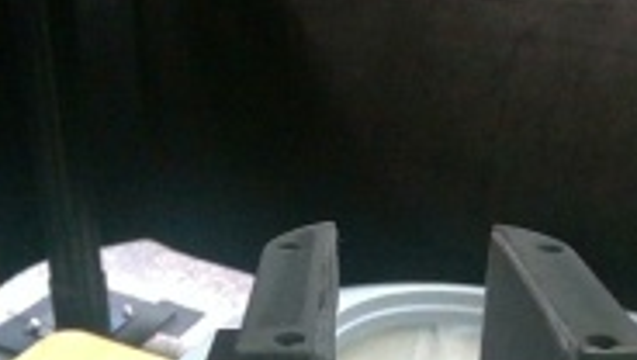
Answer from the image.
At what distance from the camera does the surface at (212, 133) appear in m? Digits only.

1.48

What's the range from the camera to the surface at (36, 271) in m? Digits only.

1.86

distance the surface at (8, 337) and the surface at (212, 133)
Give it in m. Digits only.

0.63

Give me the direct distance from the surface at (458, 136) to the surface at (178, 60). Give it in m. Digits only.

0.56

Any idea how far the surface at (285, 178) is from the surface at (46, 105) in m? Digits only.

0.45

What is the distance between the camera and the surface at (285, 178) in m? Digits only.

1.45

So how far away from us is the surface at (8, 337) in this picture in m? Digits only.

1.58

